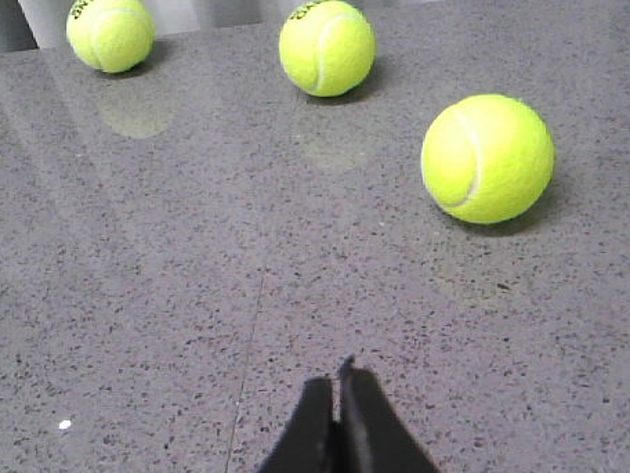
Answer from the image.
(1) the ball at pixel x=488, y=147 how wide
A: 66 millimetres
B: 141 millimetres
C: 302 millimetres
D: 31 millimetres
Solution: A
